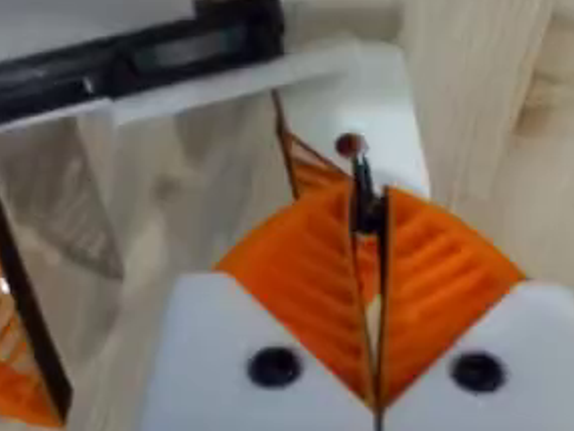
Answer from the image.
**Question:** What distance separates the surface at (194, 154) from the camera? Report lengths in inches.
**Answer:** I'd say 15.9 inches.

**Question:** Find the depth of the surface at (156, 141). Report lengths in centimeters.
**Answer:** Depth: 40.2 centimeters.

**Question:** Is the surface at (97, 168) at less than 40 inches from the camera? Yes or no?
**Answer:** yes

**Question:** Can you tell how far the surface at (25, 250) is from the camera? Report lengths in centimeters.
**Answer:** Estimated at 41.1 centimeters.

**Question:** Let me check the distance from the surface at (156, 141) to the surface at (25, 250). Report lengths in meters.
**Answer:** Roughly 0.091 meters.

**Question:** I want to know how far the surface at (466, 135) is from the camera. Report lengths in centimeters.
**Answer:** 41.5 centimeters.

